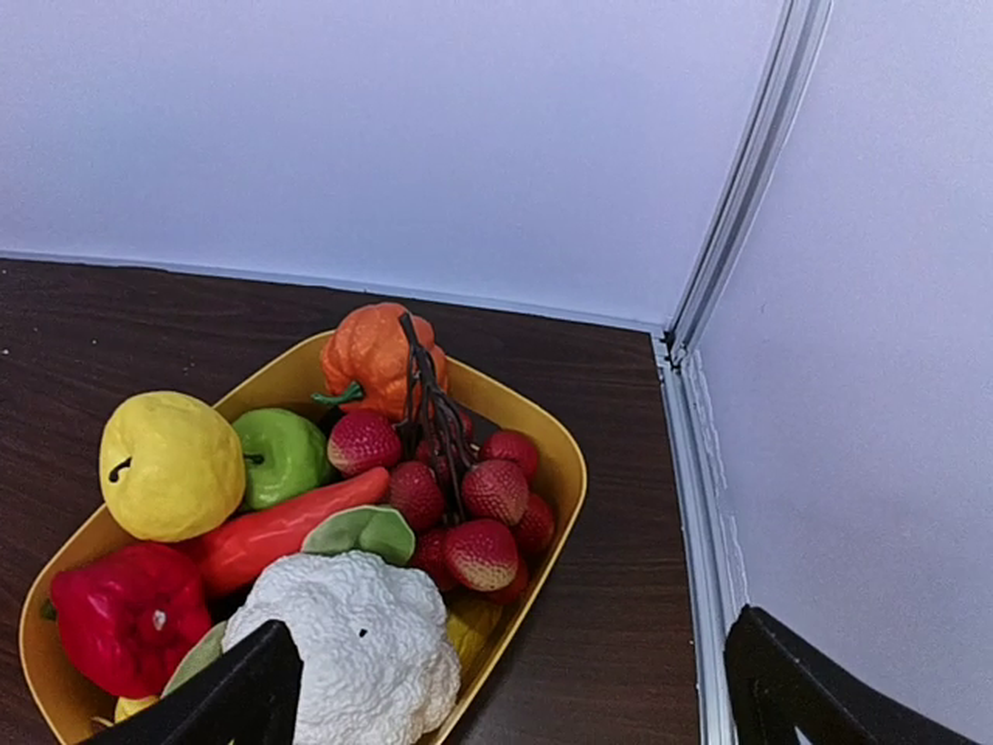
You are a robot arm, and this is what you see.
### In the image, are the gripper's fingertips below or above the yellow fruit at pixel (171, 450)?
below

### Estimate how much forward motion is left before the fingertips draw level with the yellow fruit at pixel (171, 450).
10.4 centimeters

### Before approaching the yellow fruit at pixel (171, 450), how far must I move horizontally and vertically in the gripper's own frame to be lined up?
left 14.8 centimeters, down 2.5 centimeters

